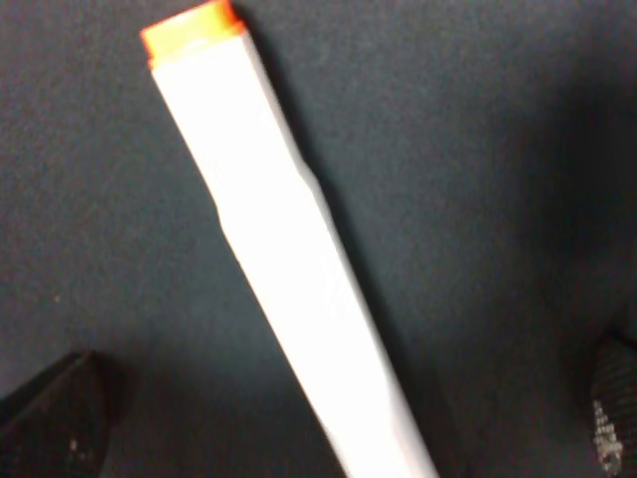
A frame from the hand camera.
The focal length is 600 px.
What's the distance to the spot at <374, 367> from the camera position? In centimeters, please. A rough figure will do.
Answer:
Estimated at 11 cm.
Estimate how far from the lens the spot at <57, 317> is. In centimeters, please. A rough figure will do.
Answer:
About 11 cm from the camera.
What's the 3D distance the spot at <489, 392> to the spot at <593, 393>? In centimeters, please. A rough figure will do.
Answer:
I get 2 cm.
I want to know how far the spot at <480, 175> is from the camera. In centimeters, please. A rough figure will do.
Answer:
I'd estimate 10 cm.
Camera-to-spot at <593, 393> range? In centimeters, please. A rough figure will do.
Answer:
Somewhere near 12 cm.
how far away is the spot at <384, 336> from the camera in this shot
In centimeters, please. A rough figure will do.
Answer:
Approximately 12 cm.
what is distance of the spot at <360, 334> to the camera
In centimeters, please. A rough figure will do.
Answer:
The camera is 11 cm from the spot at <360, 334>.
Please give distance of the spot at <480, 175> from the spot at <57, 317>. In centimeters, please. A rough figure will do.
Answer:
8 cm
